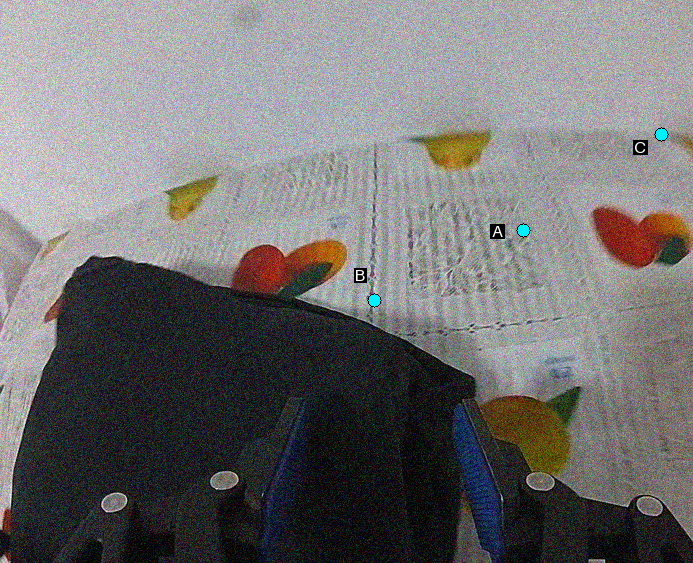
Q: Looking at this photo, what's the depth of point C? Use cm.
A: 25.5 centimeters.
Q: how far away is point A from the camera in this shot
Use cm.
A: 22.3 centimeters.
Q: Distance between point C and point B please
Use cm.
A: 32.4 centimeters.
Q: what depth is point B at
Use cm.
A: 22.2 centimeters.
